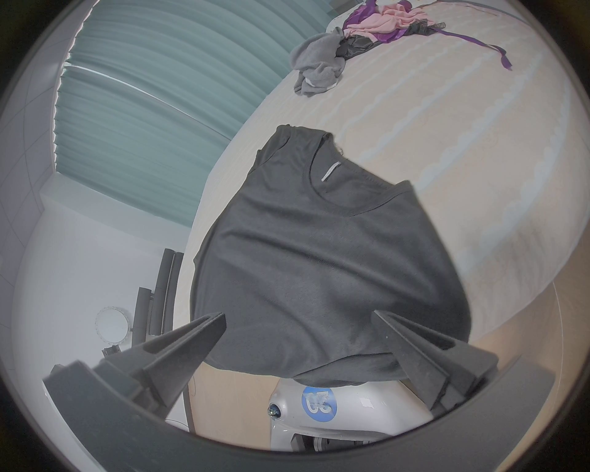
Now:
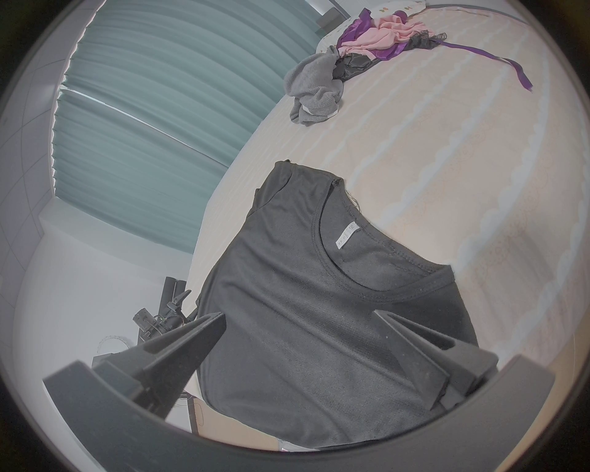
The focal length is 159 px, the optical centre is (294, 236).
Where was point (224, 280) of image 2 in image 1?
[223, 232]
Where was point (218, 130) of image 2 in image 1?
[222, 103]
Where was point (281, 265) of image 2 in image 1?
[275, 205]
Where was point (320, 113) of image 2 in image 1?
[320, 85]
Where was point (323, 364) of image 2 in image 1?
[304, 277]
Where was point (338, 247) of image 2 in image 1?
[322, 181]
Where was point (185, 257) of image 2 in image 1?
[184, 230]
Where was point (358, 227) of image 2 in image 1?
[339, 163]
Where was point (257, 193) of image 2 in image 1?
[259, 153]
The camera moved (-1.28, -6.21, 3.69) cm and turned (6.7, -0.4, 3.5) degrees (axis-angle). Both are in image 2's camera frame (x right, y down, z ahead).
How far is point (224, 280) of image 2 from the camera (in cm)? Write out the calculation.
In image 1: (223, 232)
Lens distortion: too large to triangulate
Estimated depth ≈ 37.9 cm
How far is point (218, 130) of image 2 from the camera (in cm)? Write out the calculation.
In image 1: (222, 103)
Lens distortion: too large to triangulate
Estimated depth ≈ 124.0 cm
